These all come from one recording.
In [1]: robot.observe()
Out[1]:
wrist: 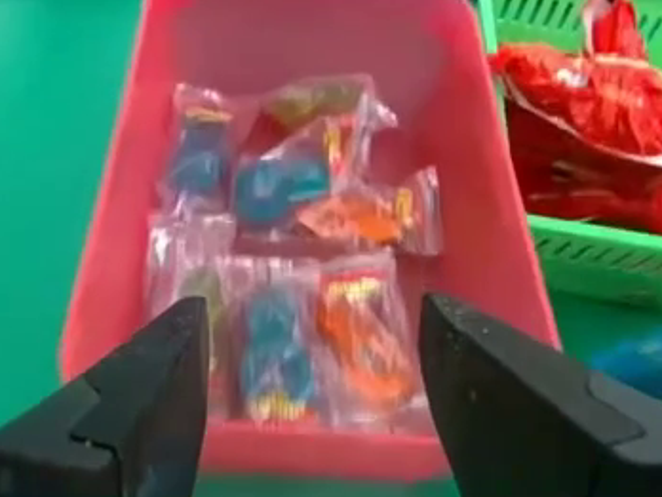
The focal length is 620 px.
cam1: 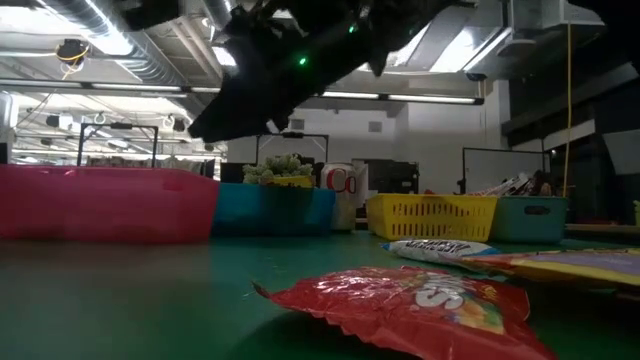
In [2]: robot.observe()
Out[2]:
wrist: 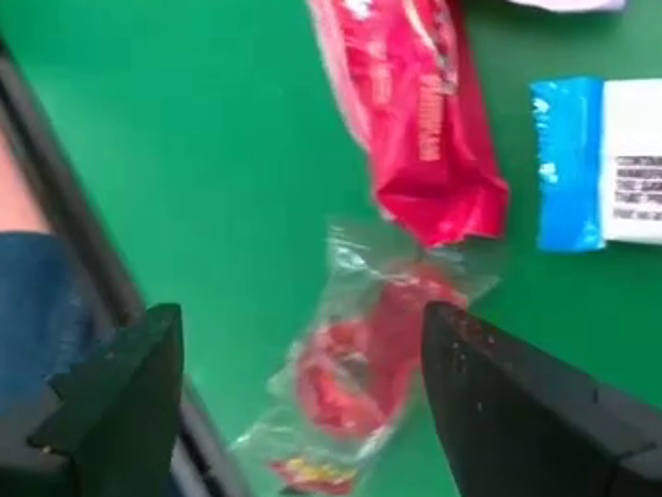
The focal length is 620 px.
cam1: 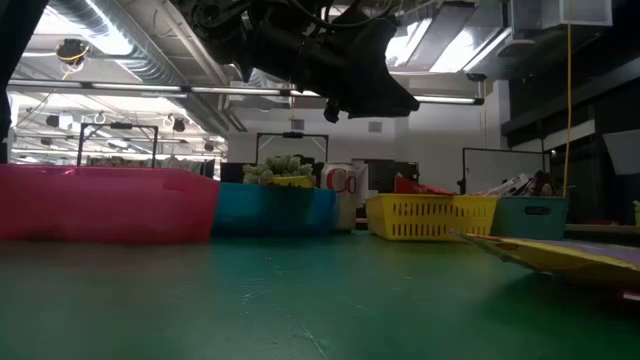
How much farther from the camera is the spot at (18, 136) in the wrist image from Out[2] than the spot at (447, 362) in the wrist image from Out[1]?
9.3 cm
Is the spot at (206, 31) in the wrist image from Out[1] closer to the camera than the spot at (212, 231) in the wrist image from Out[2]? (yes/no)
No
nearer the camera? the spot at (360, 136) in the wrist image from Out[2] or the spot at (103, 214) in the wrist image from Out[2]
The spot at (360, 136) in the wrist image from Out[2]
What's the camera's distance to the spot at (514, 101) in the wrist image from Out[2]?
13.3 cm
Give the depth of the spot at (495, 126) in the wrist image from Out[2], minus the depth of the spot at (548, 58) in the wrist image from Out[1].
-9.9 cm
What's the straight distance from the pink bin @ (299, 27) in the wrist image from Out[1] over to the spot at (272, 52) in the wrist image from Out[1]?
1.6 cm
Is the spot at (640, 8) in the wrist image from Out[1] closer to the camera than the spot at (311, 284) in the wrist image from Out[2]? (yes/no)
No
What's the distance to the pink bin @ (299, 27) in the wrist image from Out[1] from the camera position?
26.4 cm
